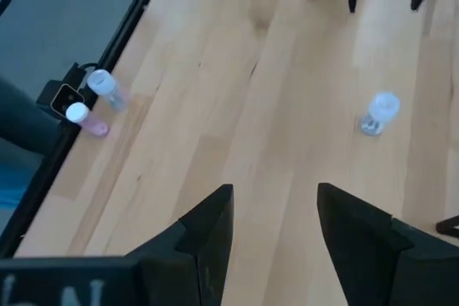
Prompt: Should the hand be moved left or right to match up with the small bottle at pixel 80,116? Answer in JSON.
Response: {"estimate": "left"}

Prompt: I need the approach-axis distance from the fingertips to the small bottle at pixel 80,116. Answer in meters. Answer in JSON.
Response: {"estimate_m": 0.254}

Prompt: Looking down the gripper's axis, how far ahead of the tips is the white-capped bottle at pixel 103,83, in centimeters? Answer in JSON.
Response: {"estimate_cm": 28.8}

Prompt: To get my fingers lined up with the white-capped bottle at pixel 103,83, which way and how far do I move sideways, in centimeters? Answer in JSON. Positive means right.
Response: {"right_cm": -21.6}

